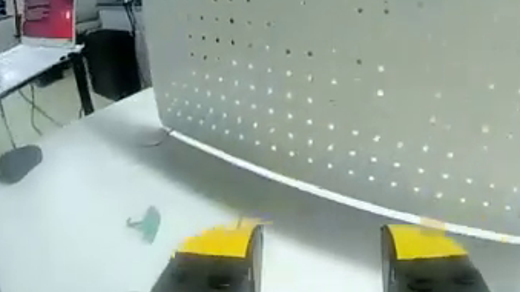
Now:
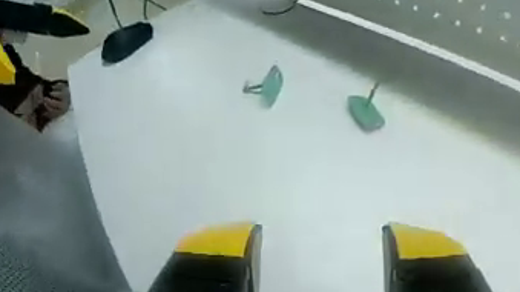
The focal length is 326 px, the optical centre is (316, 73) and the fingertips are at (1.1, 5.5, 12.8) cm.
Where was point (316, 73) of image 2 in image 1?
[188, 208]
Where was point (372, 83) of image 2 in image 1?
[236, 217]
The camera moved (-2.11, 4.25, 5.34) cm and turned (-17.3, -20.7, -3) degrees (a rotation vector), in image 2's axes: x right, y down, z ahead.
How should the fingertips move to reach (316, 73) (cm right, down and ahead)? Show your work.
In image 1: (188, 208)
Lens distortion: too large to triangulate
Depth by eye ≈ 35.8 cm
Right of the camera = (x - centre x) × depth / focal length = (316 - 316) × 35.8 / 326 = 0.0 cm
Down from the camera = (y - centre y) × depth / focal length = (73 - 73) × 35.8 / 326 = 0.0 cm
From the fingertips = (right, down, depth) - fingertips = (0.0, 0.0, 35.8) - (1.1, 5.5, 12.8) = (-1.1, -5.5, 23.0) cm
Would closing now pinch that exact spot? no
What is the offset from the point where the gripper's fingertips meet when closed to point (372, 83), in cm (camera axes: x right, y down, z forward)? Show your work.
In image 1: (236, 217)
Lens distortion: too large to triangulate
Depth by eye ≈ 33.1 cm
Right of the camera = (x - centre x) × depth / focal length = (372 - 316) × 33.1 / 326 = 5.7 cm
Down from the camera = (y - centre y) × depth / focal length = (83 - 73) × 33.1 / 326 = 1.0 cm
From the fingertips = (right, down, depth) - fingertips = (5.7, 1.0, 33.1) - (1.1, 5.5, 12.8) = (4.6, -4.5, 20.3) cm
Would closing now pinch that exact spot? no
